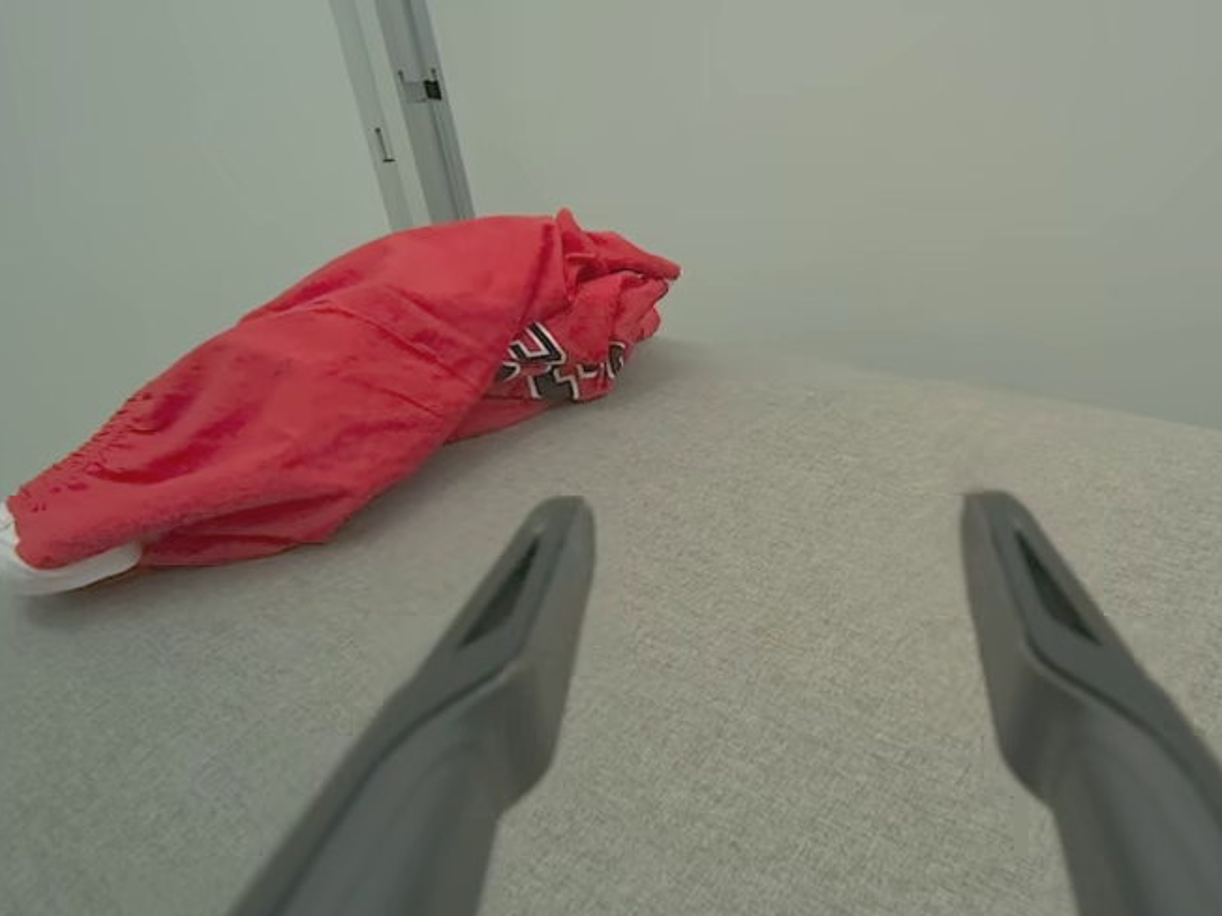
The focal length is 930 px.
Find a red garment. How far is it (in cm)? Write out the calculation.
Position in the image: (472, 321)
Edge pixels: (21, 557), (630, 244)
Span in pixels = √((630 − 21)² + (557 − 244)²) = 685 px
Physical span ≈ 31.1 cm
Depth = focal length × physical span ÷ span in pixels = 930 × 31.1 ÷ 685 = 42.2 cm
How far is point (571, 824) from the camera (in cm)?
26.5
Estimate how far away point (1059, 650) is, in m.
0.084
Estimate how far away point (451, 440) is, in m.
0.488
